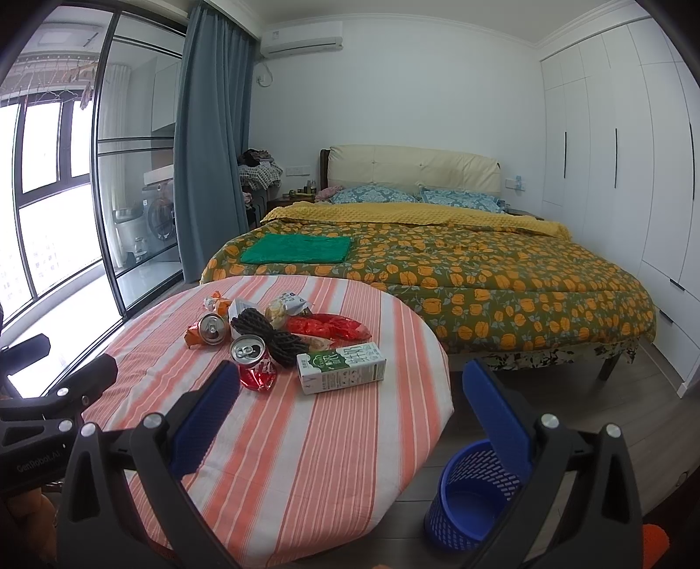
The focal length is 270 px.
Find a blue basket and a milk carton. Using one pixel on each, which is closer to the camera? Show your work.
Blue basket: pixel (477, 486), depth ≈ 51.7 cm
Milk carton: pixel (339, 368), depth ≈ 35.1 cm
Depths: 35.1 < 51.7
Closer: milk carton
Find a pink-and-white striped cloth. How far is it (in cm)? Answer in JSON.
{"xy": [297, 475], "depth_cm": 23.9}
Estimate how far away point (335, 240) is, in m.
1.015
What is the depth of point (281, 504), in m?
0.202
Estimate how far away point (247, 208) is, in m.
2.263
